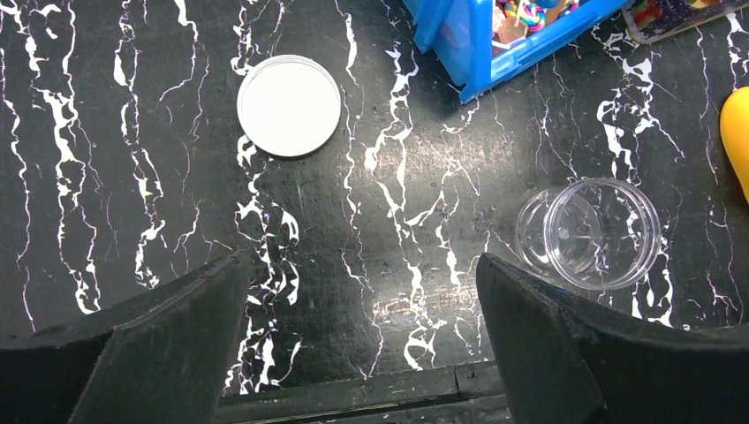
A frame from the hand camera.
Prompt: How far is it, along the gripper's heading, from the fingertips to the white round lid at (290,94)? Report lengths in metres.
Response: Around 0.203 m

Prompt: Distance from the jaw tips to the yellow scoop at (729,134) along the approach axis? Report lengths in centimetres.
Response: Around 19.2 cm

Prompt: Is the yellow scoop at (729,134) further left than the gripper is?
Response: No

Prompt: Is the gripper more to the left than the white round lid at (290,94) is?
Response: No

